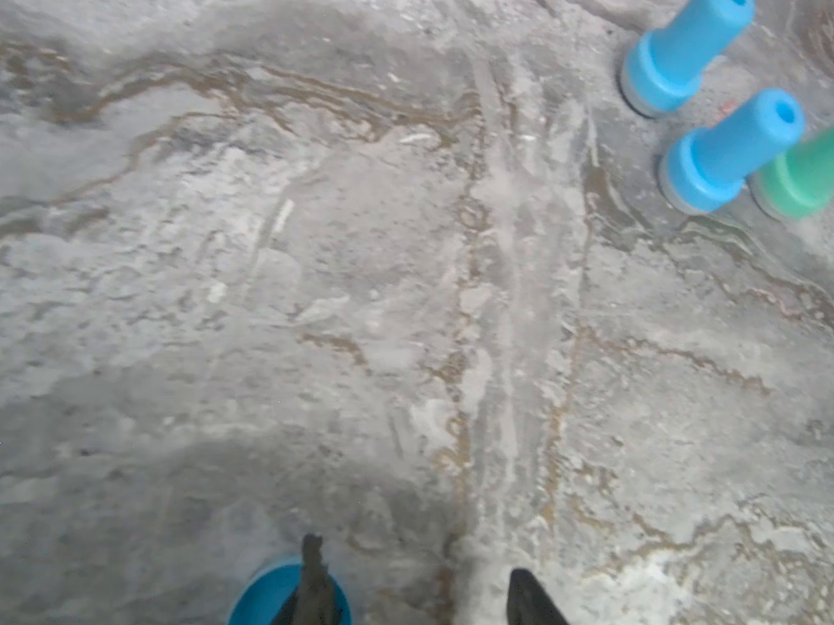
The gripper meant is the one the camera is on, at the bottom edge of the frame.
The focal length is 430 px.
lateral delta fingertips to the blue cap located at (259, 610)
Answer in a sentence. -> To be in line with the blue cap located at (259, 610), the fingertips should slide 33 mm to the left.
